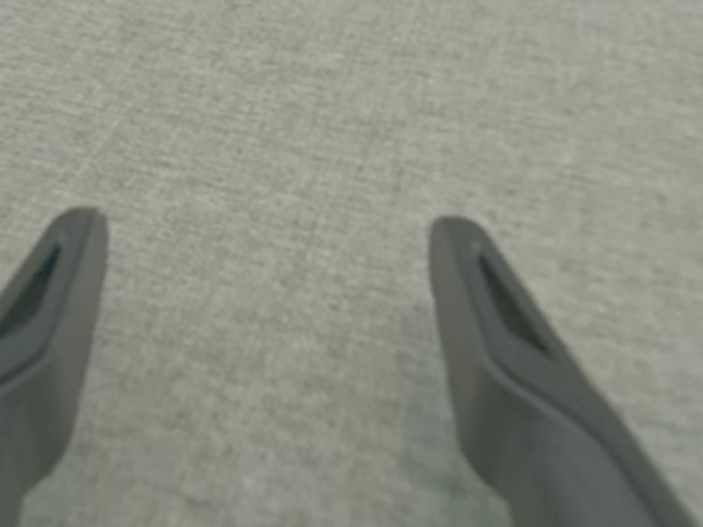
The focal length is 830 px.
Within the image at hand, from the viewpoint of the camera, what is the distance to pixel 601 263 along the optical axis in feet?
0.41

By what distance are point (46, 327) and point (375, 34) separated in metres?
0.10

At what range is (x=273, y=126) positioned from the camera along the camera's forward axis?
14.2 centimetres

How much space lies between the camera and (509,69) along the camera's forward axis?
16.1 cm

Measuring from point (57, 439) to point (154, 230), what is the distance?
4.5cm

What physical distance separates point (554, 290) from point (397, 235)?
24mm

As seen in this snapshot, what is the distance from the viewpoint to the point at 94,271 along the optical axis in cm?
9.6

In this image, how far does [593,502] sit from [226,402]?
4.8 centimetres

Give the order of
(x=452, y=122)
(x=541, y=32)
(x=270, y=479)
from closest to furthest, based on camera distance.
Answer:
(x=270, y=479), (x=452, y=122), (x=541, y=32)

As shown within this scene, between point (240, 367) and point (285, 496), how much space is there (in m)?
0.02

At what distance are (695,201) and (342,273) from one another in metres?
0.06

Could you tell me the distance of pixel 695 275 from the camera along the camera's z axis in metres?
0.13

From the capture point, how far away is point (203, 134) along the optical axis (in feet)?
0.46

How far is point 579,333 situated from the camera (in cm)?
11.7

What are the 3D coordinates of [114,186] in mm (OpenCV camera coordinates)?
(-38, -13, 129)

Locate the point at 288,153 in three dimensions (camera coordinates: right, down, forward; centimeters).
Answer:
(-1.1, -1.9, 13.8)

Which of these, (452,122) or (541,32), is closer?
(452,122)

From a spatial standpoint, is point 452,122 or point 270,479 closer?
point 270,479

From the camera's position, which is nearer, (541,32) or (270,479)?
(270,479)

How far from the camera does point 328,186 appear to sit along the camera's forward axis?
0.435 feet

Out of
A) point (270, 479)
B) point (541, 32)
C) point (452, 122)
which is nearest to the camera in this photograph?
point (270, 479)

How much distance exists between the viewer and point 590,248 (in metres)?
0.13

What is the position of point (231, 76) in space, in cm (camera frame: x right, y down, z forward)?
(-2.3, -3.6, 15.2)
